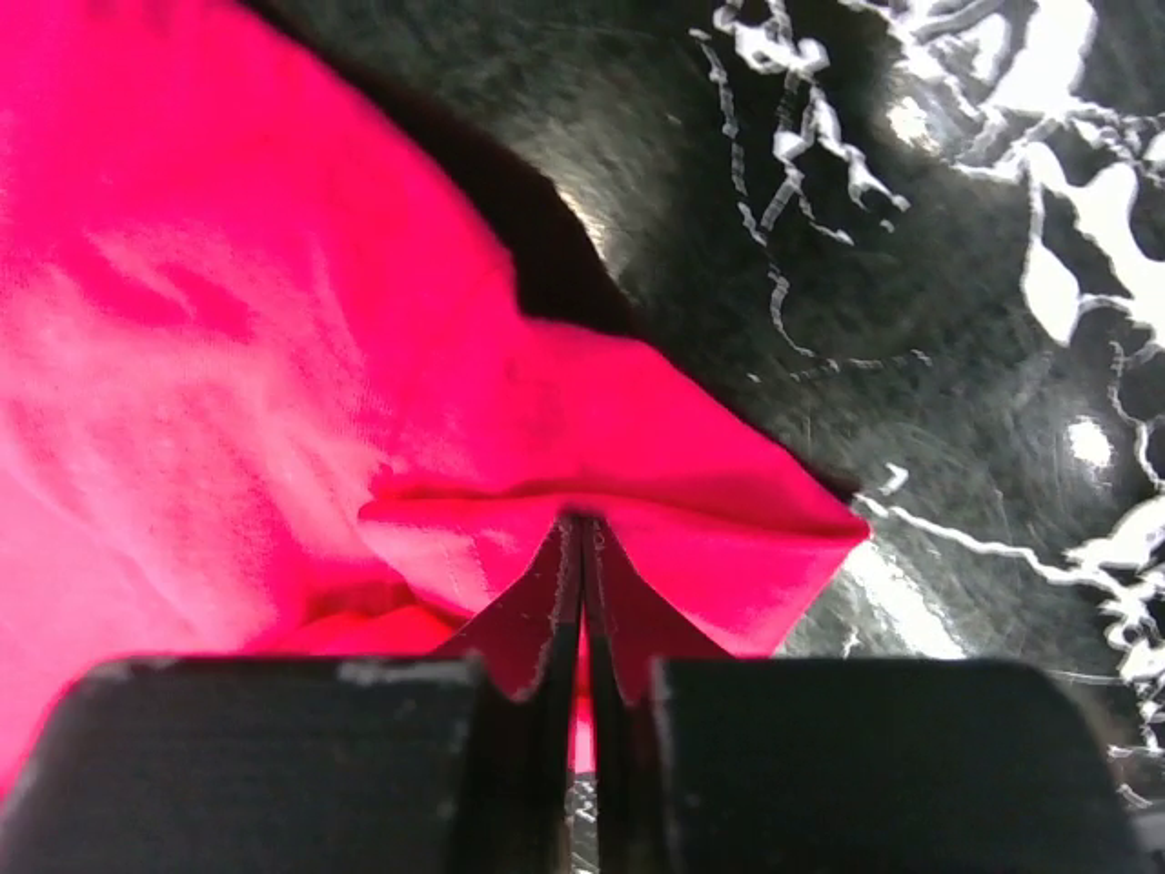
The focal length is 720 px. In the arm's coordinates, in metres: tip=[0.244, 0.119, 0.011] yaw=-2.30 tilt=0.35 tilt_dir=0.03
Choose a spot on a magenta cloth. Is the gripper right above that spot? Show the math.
Magenta cloth: at (293, 432)
Spot straight below the gripper: (584, 528)
Error right in the picture ≈ -0.058 m
Error up in the picture ≈ 0.022 m
Picture right, in the arm's axes = (cos(yaw), sin(yaw)) = (cos(-2.30), sin(-2.30)) = (-0.666, -0.746)
Picture up, in the arm's axes = (-sin(yaw), cos(yaw)) = (0.746, -0.666)
Move = error right × picture right + error up × picture up = -0.058 × (-0.666, -0.746) + 0.022 × (0.746, -0.666) = (0.055, 0.029) m
Target = tip + move = (0.244, 0.119) + (0.055, 0.029) = (0.299, 0.148) m
Length of the move = √(0.055² + 0.029²) = 0.062 m
Lined up (within 0.02 m)? 0.062 ≥ 0.02, so no
